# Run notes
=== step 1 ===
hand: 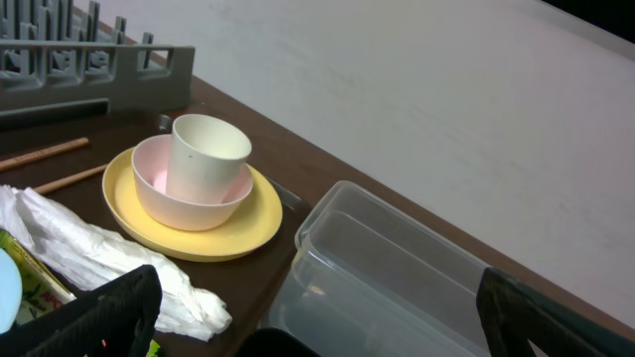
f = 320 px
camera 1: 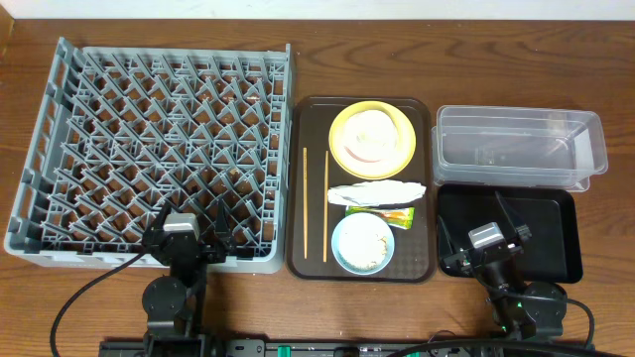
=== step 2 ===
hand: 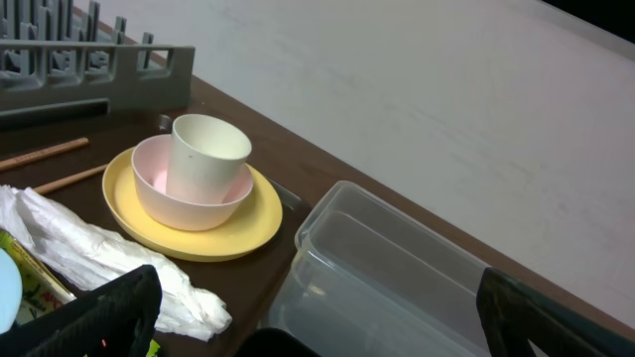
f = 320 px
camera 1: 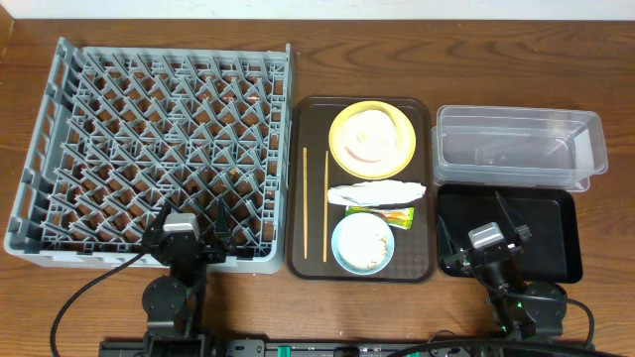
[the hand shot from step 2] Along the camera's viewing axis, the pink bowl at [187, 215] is 292 mm out.
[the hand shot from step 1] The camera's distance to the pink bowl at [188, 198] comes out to 303 mm.
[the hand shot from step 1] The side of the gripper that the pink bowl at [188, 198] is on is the left.
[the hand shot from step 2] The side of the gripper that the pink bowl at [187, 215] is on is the left.
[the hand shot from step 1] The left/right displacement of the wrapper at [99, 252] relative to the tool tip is 165 mm to the left.
